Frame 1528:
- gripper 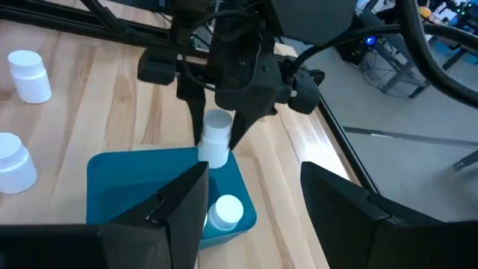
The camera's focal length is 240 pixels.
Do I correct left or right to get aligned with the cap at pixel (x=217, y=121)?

Left

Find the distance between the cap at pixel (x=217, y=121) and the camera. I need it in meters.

0.279 m

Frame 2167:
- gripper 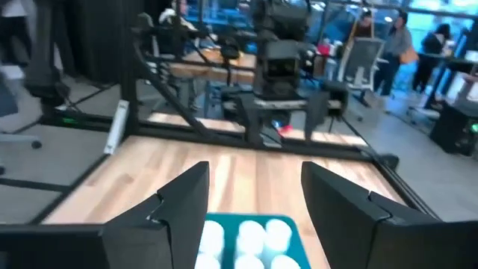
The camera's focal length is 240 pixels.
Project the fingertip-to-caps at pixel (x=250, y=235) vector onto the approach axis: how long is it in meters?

0.175 m

